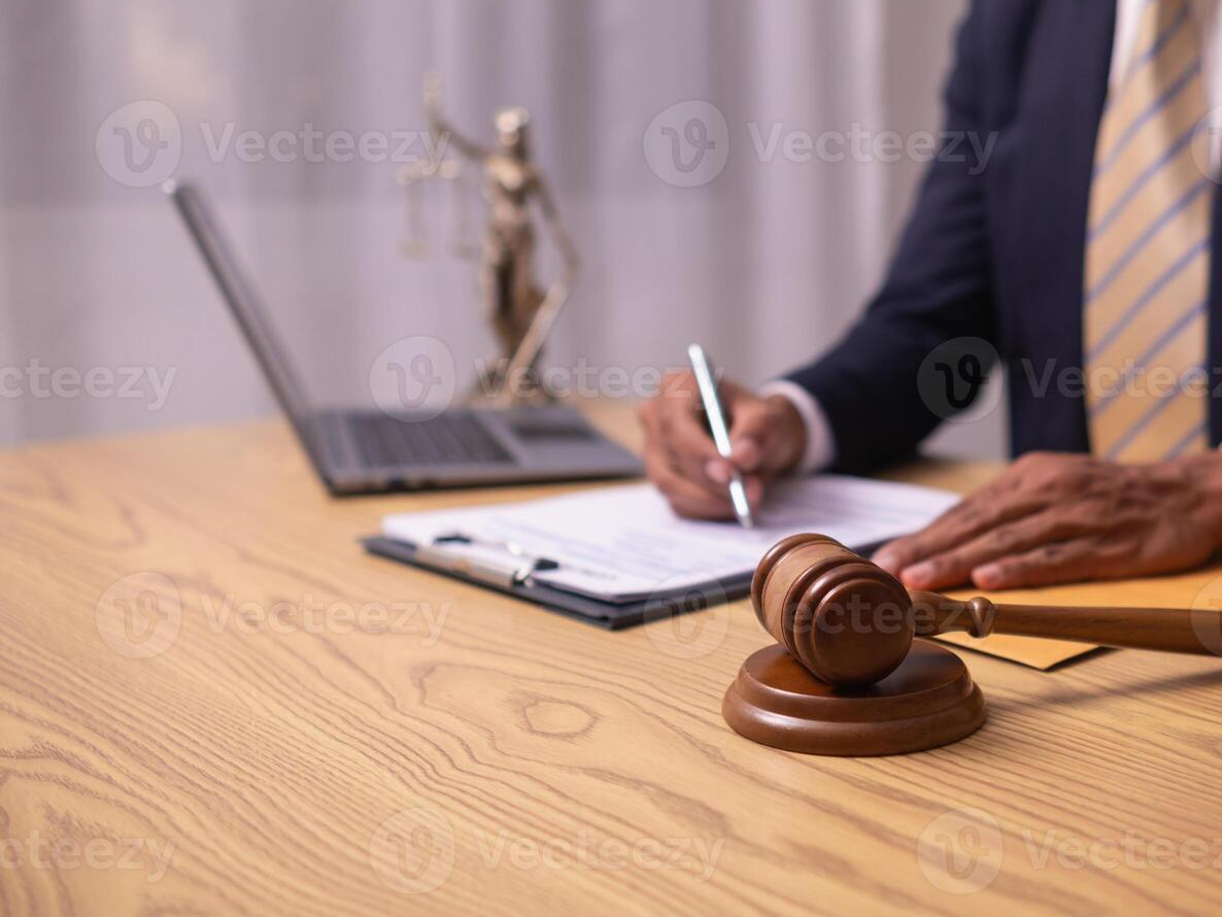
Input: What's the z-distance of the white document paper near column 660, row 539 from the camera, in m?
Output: 0.9 m
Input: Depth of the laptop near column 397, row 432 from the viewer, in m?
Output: 1.2 m
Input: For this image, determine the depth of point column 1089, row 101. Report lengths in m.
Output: 1.2 m
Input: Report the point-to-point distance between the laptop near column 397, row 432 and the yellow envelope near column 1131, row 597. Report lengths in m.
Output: 0.5 m
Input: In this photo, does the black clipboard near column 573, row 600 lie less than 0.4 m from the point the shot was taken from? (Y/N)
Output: N
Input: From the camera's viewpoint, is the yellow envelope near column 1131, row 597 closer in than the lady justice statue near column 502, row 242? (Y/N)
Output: Y
